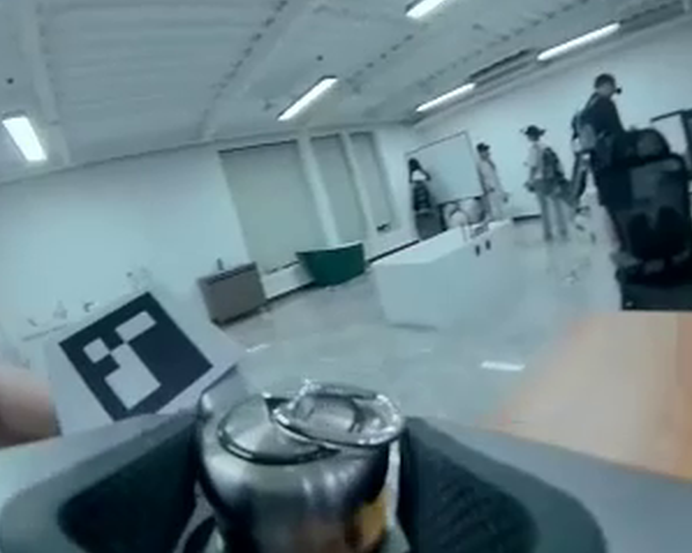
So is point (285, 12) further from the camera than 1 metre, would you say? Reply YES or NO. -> YES
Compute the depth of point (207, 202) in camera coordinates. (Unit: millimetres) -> 4212 millimetres.
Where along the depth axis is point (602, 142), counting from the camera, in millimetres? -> 1550 millimetres or so.
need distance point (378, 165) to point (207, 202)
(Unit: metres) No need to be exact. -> Roughly 2.74 metres.
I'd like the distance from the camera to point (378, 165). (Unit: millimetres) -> Roughly 5417 millimetres from the viewpoint.
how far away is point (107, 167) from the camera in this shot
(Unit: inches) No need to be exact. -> Close to 139 inches.
